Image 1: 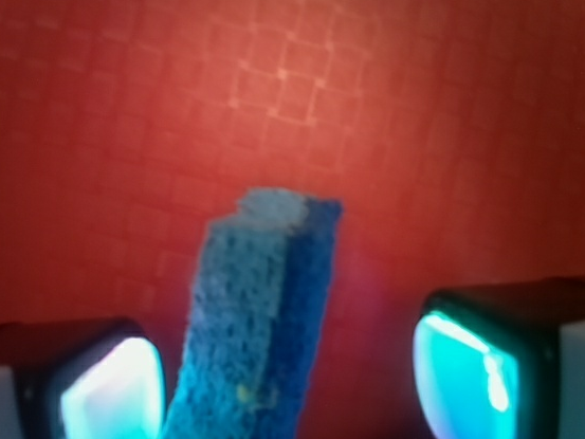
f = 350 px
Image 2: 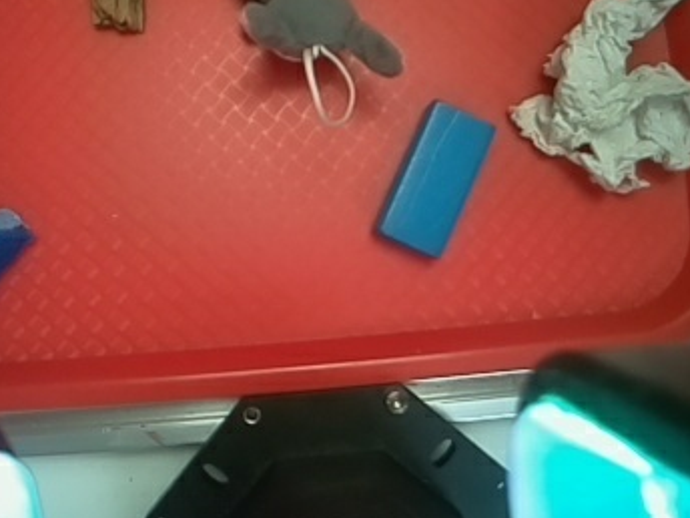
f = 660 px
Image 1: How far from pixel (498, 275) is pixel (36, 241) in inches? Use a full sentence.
The vector from pixel (36, 241) to pixel (498, 275) has a length of 4 in.
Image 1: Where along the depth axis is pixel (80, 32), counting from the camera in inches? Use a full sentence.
Relative to the camera, pixel (80, 32) sits at a depth of 3 in.
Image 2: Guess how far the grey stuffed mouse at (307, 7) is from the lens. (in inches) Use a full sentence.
The grey stuffed mouse at (307, 7) appears at a camera distance of 10 in.
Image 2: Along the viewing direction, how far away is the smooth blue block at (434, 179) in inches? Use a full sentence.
The camera is separated from the smooth blue block at (434, 179) by 11 in.
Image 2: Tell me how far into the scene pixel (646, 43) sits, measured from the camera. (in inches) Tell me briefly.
From the lens, pixel (646, 43) is about 11 in away.
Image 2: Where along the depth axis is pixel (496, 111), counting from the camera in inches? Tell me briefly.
The depth at pixel (496, 111) is 11 in.
